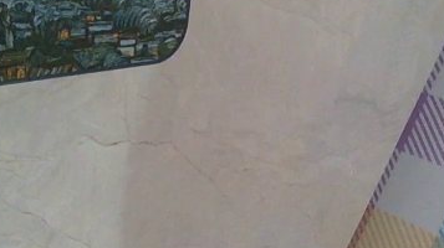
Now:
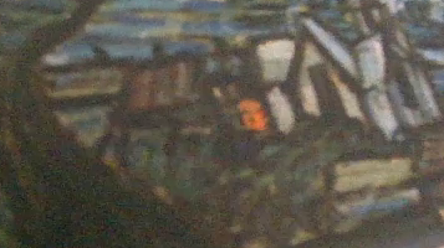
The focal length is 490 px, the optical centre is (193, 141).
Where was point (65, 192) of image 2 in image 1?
moved
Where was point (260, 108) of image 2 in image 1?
moved
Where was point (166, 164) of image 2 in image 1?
moved
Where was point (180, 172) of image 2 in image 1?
moved
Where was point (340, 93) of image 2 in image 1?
moved
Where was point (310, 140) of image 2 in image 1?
moved
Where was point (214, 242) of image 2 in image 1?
moved
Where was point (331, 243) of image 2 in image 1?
moved
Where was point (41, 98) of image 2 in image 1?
moved
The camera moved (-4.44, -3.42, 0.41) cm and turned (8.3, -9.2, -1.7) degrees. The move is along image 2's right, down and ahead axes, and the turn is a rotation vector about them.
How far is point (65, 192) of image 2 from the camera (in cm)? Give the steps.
Match in image 1: it moved, so can't triangulate
Estimated depth ≈ 4.5 cm
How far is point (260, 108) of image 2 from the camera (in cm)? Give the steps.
Match in image 1: it moved, so can't triangulate
Estimated depth ≈ 5.0 cm
